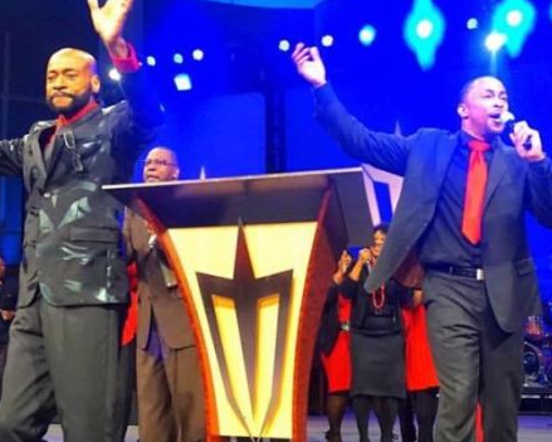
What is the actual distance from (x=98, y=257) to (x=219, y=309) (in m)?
0.43

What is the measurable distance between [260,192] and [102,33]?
28.6 inches

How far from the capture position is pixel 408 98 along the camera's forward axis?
47.4ft

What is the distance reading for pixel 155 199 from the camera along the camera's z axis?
2.88 meters

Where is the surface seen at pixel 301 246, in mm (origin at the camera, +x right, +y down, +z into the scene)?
(73, 74, 2821)

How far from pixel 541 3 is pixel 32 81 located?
965 centimetres

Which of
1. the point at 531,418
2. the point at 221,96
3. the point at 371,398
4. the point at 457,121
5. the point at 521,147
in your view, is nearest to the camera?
the point at 521,147

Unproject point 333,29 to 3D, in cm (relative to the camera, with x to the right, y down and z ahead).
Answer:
(89, -296, 1490)

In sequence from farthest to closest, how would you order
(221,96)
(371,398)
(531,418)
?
(221,96)
(531,418)
(371,398)

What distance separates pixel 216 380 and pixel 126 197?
622mm

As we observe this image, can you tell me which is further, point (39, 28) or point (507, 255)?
point (39, 28)

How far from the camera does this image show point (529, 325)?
38.5 ft

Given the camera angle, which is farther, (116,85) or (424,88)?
(424,88)

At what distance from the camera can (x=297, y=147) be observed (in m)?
15.9

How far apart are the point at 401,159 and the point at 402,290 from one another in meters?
3.20

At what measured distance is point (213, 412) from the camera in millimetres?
2900

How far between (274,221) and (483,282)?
1.19 meters

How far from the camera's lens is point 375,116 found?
1473 cm

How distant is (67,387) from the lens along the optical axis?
2.95 metres

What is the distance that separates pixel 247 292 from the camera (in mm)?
2873

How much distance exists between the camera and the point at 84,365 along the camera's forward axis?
116 inches

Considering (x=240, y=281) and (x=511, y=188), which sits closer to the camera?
(x=240, y=281)

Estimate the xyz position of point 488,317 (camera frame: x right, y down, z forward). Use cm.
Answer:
(80, 37, 370)
